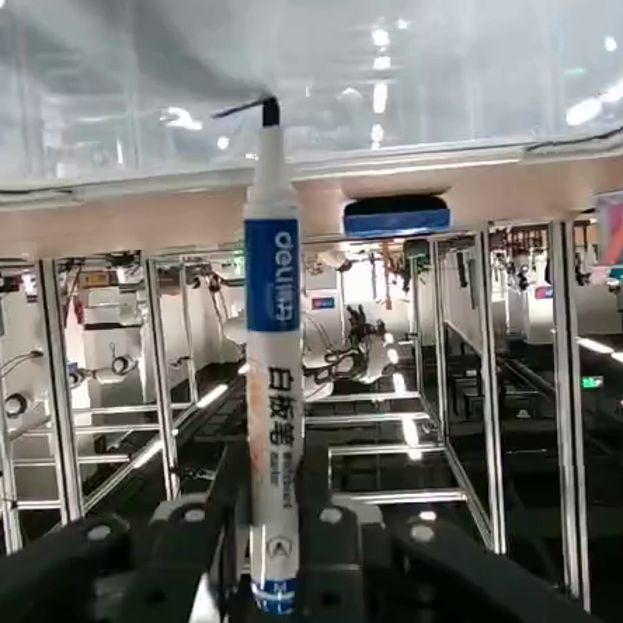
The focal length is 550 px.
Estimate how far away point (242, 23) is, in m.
0.105
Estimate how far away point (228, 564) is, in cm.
11.5
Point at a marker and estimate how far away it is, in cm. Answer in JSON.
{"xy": [272, 208], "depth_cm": 12.8}
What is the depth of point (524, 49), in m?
0.128
